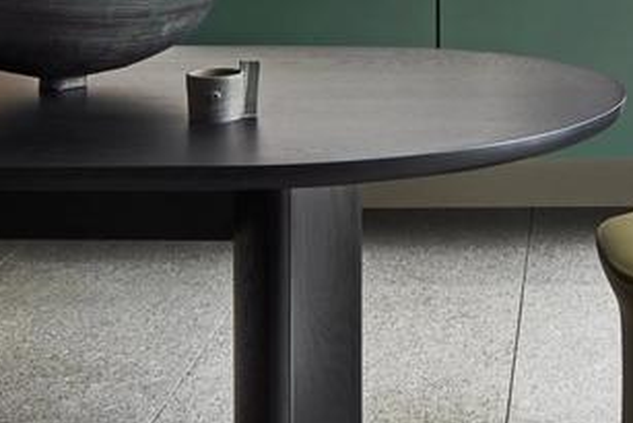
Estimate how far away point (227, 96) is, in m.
2.047
